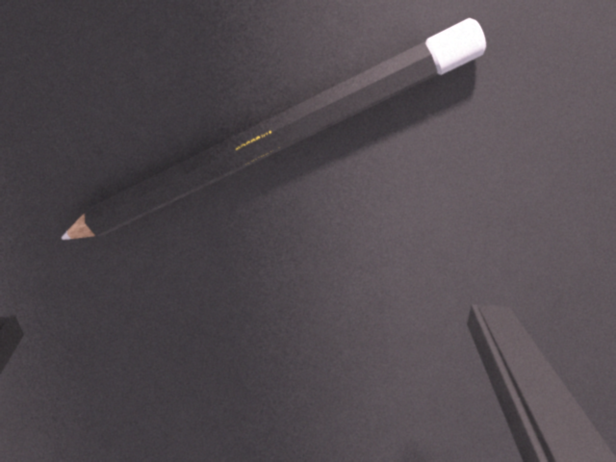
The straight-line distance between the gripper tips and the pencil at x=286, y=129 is 6 centimeters.
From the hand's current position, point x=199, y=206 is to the left.
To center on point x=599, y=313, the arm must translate right.
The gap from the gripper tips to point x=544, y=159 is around 11 centimeters.
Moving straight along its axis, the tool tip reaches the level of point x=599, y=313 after 7 centimeters.
